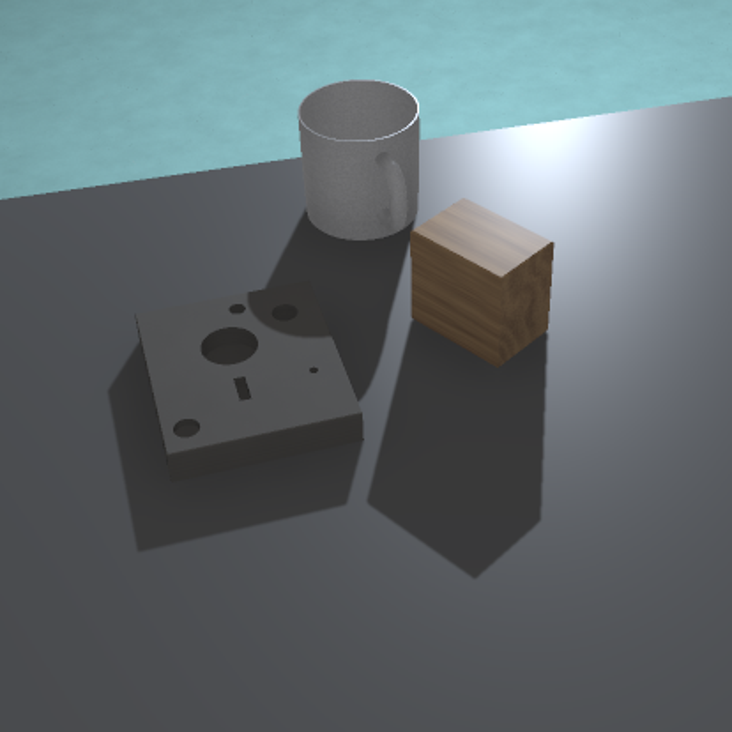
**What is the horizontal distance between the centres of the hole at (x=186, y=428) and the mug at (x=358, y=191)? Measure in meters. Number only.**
0.248

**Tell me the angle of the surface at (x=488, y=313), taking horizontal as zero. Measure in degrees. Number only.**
90

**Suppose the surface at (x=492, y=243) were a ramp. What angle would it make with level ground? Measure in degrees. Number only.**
0

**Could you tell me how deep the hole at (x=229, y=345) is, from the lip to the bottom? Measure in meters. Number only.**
0.013

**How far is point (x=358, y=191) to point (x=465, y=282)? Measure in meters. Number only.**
0.127

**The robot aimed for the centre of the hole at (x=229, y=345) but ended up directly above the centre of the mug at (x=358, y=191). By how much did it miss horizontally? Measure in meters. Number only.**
0.180

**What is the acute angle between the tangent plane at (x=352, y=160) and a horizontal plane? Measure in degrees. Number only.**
90

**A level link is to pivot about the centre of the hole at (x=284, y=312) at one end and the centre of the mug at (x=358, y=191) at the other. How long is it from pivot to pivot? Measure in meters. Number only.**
0.142

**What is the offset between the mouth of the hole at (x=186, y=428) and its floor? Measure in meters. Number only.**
0.005

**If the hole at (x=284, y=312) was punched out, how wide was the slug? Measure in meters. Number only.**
0.015

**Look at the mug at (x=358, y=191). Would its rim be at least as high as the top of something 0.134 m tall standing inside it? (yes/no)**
no

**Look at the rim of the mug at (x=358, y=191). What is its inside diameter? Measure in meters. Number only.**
0.075

